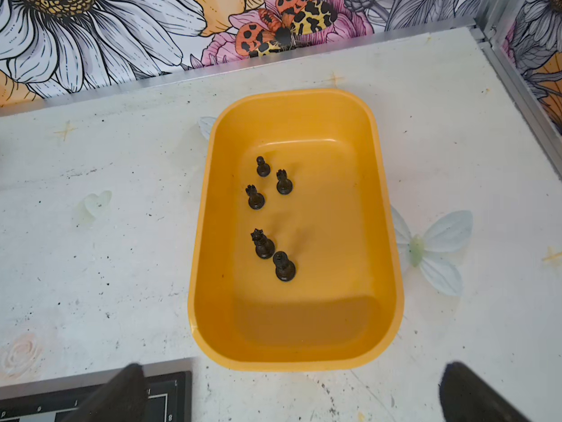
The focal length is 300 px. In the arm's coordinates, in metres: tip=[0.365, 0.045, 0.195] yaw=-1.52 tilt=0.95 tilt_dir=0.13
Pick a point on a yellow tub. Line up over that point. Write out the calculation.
Yellow tub: pixel (314, 309)
Spot straight below the gripper: (316, 375)
Gap right in the picture ≈ 0.001 m
Gap up in the picture ≈ 0.051 m
Picture right, in the arm's axes = (cos(yaw), sin(yaw)) = (cos(-1.52), sin(-1.52)) = (0.051, -0.999)
Picture up, in the arm's axes = (-sin(yaw), cos(yaw)) = (0.999, 0.051)
Move = gap right × picture right + gap up × picture up = 0.001 × (0.051, -0.999) + 0.051 × (0.999, 0.051) = (0.051, 0.002) m
Goal = tip + move = (0.365, 0.045) + (0.051, 0.002) = (0.416, 0.047) m
Distance to move = √(0.051² + 0.002²) = 0.051 m
Already lined up (within 0.02 m)? 0.051 ≥ 0.02, so no
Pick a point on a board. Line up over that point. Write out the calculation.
Board: pixel (170, 388)
Spot straight below the gripper: (316, 375)
Gap right in the picture ≈ -0.122 m
Gap up in the picture ≈ -0.008 m
Picture right, in the arm's axes = (cos(yaw), sin(yaw)) = (cos(-1.52), sin(-1.52)) = (0.051, -0.999)
Picture up, in the arm's axes = (-sin(yaw), cos(yaw)) = (0.999, 0.051)
Move = gap right × picture right + gap up × picture up = -0.122 × (0.051, -0.999) + (-0.008) × (0.999, 0.051) = (-0.014, 0.121) m
Goal = tip + move = (0.365, 0.045) + (-0.014, 0.121) = (0.351, 0.166) m
Distance to move = √((-0.014)² + 0.121²) = 0.122 m
Already lined up (within 0.02 m)? 0.122 ≥ 0.02, so no
